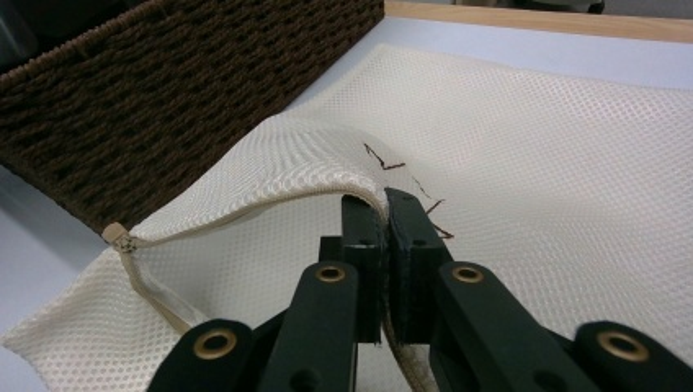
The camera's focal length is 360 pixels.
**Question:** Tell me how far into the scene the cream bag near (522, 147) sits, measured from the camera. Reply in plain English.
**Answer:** From the lens, the cream bag near (522, 147) is about 0.240 meters away.

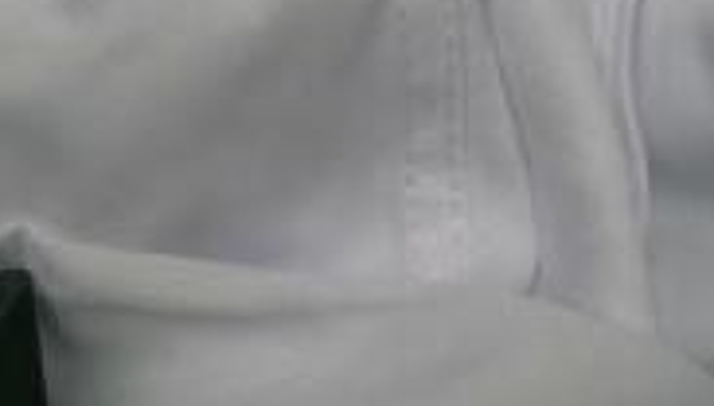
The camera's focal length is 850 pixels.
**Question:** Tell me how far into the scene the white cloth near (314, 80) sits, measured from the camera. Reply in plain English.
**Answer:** From the lens, the white cloth near (314, 80) is about 0.103 meters away.

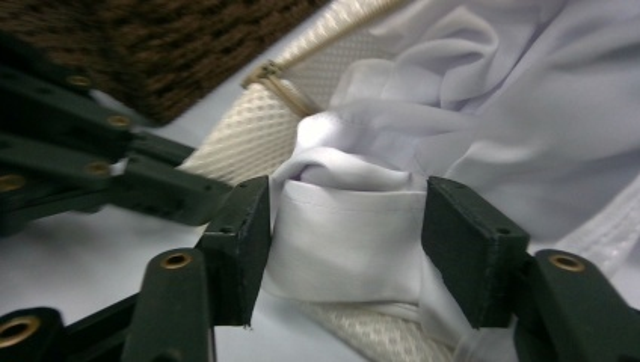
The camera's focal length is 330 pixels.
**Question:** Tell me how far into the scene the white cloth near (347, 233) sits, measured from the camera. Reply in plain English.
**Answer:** From the lens, the white cloth near (347, 233) is about 0.090 meters away.

